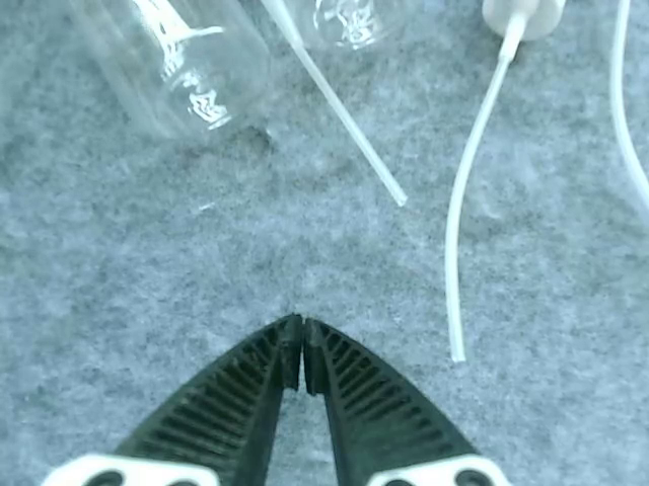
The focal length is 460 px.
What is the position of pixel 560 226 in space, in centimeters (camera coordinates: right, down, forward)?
(6.8, -0.5, 13.9)

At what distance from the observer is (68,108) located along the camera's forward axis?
0.476 feet

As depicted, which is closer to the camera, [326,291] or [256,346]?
[256,346]

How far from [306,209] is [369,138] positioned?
0.03 meters

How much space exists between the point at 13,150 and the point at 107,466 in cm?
11.7

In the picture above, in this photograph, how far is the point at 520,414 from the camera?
131 mm

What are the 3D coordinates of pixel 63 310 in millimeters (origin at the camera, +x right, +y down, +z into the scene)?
(-81, 20, 136)

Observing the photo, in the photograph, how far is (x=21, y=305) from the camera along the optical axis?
0.14 metres

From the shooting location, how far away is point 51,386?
133 mm

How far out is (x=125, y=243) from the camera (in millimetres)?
139

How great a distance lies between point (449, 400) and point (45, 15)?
0.18m

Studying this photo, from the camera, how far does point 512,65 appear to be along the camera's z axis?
14.7 centimetres

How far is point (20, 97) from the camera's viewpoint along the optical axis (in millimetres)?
146

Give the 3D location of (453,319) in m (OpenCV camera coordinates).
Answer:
(0.035, 0.023, 0.135)

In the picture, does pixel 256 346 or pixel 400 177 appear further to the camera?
pixel 400 177

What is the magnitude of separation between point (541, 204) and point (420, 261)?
4.1cm

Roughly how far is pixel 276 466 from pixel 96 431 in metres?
0.05

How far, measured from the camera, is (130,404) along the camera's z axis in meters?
0.13

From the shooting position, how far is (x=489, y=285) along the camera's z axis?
13.7cm

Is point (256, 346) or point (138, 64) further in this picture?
point (138, 64)
